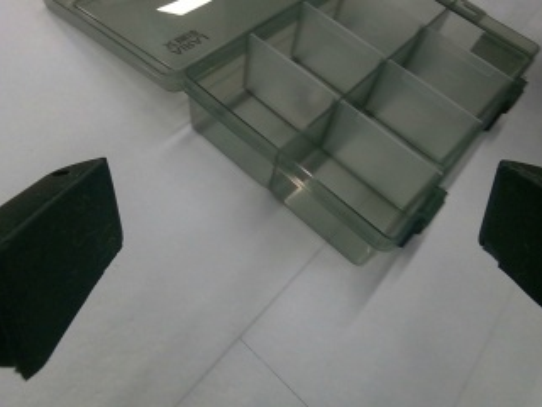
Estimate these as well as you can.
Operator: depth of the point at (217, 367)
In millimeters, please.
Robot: 159
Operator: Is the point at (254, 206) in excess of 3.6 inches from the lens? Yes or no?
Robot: Yes.
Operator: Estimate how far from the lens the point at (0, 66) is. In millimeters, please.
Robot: 219
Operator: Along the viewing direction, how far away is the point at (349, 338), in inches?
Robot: 6.8
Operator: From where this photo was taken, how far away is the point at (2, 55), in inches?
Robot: 8.8
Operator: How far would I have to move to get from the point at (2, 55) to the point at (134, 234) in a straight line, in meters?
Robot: 0.148
